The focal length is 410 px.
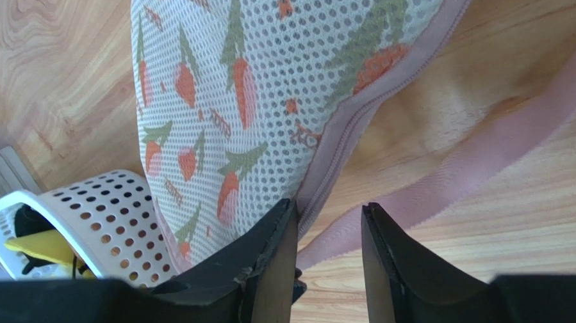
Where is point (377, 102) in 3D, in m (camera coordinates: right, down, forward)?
(0.029, -0.019, 0.128)

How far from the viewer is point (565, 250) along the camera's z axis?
0.551ft

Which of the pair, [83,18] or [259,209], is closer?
[259,209]

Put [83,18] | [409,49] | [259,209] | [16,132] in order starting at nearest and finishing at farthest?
[409,49] → [259,209] → [83,18] → [16,132]

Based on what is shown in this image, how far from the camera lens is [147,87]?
218mm

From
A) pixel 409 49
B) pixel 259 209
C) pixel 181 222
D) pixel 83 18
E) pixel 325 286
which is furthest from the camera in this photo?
pixel 83 18

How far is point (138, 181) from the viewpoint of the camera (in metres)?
0.362

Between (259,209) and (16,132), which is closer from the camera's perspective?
(259,209)

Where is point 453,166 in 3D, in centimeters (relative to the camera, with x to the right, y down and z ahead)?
(7.6, 0.2, 18.2)

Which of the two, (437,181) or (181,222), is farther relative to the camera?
(181,222)

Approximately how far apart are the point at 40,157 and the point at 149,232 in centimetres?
29.9

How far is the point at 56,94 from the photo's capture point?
42.4 centimetres

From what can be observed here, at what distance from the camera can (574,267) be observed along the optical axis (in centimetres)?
16.8

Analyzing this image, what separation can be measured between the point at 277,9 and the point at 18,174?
607 millimetres

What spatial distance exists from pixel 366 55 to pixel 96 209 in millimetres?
282

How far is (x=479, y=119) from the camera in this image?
165mm

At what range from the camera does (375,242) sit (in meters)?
0.101

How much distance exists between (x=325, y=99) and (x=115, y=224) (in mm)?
253

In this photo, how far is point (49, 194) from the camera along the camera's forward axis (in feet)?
1.106

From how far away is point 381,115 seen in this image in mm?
196

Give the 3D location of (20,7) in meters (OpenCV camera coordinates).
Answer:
(-0.229, -0.134, 0.378)

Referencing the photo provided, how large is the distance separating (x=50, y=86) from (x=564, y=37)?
0.435 metres

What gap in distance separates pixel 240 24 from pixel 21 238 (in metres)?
0.402
